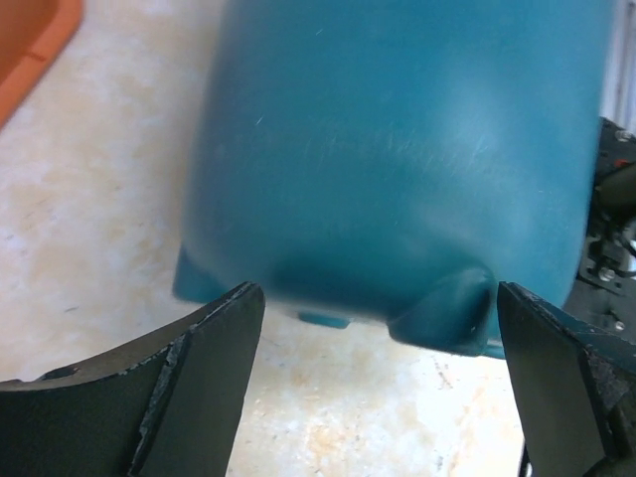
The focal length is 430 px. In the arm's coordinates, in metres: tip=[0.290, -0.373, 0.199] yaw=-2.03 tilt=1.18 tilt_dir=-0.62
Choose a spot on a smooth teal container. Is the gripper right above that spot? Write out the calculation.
Smooth teal container: at (397, 149)
Spot straight below the gripper: (378, 294)
Offset right in the image ≈ -0.002 m
Offset up in the image ≈ 0.045 m
Image right, in the arm's axes = (cos(yaw), sin(yaw)) = (cos(-2.03), sin(-2.03)) = (-0.443, -0.896)
Image up, in the arm's axes = (-sin(yaw), cos(yaw)) = (0.896, -0.443)
Move = offset right · image right + offset up · image up = -0.002 · (-0.443, -0.896) + 0.045 · (0.896, -0.443) = (0.041, -0.018) m
New position = tip + move = (0.290, -0.373) + (0.041, -0.018) = (0.331, -0.391) m
Distance to move = √(0.041² + (-0.018)²) = 0.045 m
Lined up (within 0.02 m)? 0.045 ≥ 0.02, so no
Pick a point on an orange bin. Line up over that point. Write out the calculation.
Orange bin: at (10, 34)
Spot straight below the gripper: (378, 294)
Offset right in the image ≈ -0.190 m
Offset up in the image ≈ 0.175 m
Image right, in the arm's axes = (cos(yaw), sin(yaw)) = (cos(-2.03), sin(-2.03)) = (-0.443, -0.896)
Image up, in the arm's axes = (-sin(yaw), cos(yaw)) = (0.896, -0.443)
Move = offset right · image right + offset up · image up = -0.190 · (-0.443, -0.896) + 0.175 · (0.896, -0.443) = (0.241, 0.093) m
New position = tip + move = (0.290, -0.373) + (0.241, 0.093) = (0.531, -0.280) m
Distance to move = √(0.241² + 0.093²) = 0.258 m
Lined up to begin with (within 0.02 m)? 0.258 ≥ 0.02, so no
